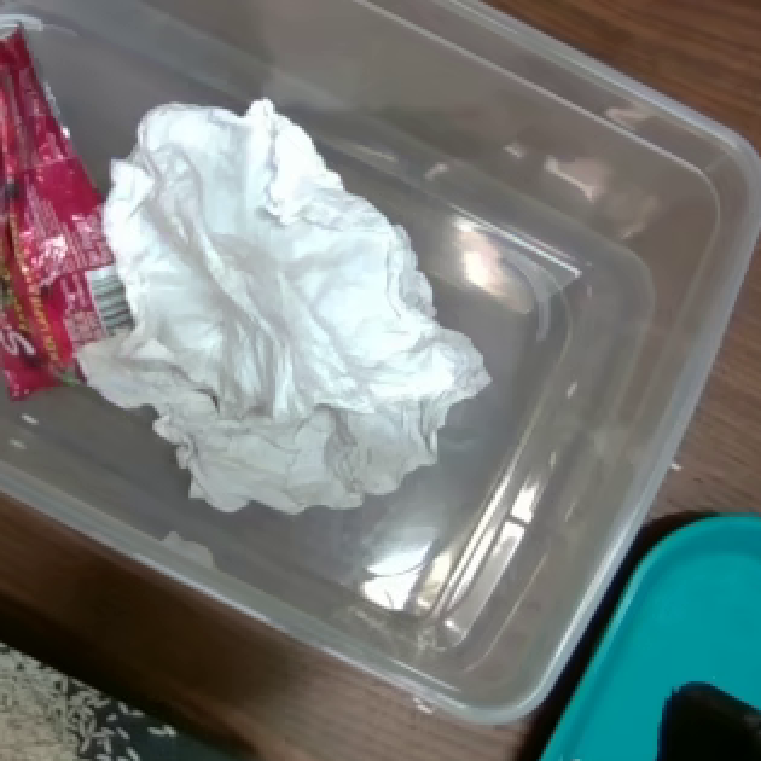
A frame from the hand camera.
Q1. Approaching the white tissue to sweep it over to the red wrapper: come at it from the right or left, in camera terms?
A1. right

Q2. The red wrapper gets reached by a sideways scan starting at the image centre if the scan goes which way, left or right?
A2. left

